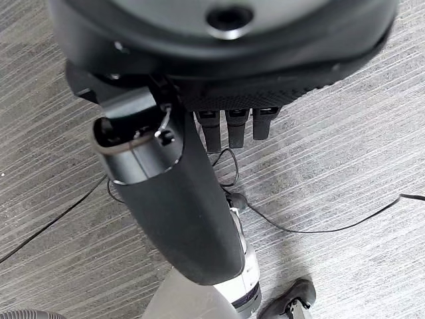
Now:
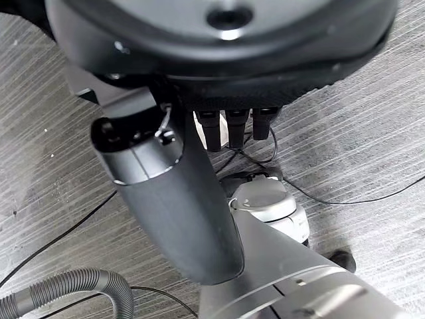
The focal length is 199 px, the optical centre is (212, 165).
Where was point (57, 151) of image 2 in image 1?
[8, 170]
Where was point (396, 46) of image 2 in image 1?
[347, 85]
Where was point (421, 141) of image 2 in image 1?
[372, 172]
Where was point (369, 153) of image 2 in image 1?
[326, 182]
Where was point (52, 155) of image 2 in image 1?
[3, 174]
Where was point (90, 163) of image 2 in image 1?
[45, 184]
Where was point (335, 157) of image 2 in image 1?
[295, 185]
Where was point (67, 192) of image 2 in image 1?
[16, 215]
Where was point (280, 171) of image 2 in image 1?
[244, 197]
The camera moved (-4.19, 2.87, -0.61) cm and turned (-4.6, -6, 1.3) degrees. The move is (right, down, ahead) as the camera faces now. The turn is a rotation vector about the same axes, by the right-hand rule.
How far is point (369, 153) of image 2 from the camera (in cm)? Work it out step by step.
Same point in image 1: (326, 182)
Lens distortion: small
Without the rotation = (326, 182) rotated by (4.6, 6, -1.3) degrees = (355, 164)
Disparity in x = 355 - 369 = -14 px
Pixels from centre = 355 - 212 = 143 px
Depth = (focal length × move right - pixels from centre × move ahead) / disparity = (199 × (-4.19) - 143 × (-0.61)) / (-14) = (-833.81 - (-87.23)) / (-14) = -746.58 / (-14) = 53.3 cm
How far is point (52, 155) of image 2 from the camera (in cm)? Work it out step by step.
Same point in image 1: (3, 174)
Lens distortion: small
Without the rotation = (3, 174) rotated by (4.6, 6, -1.3) degrees = (43, 162)
Disparity in x = 43 - 52 = -9 px, too small to triangulate
Depth by eye ≈ 81.9 cm
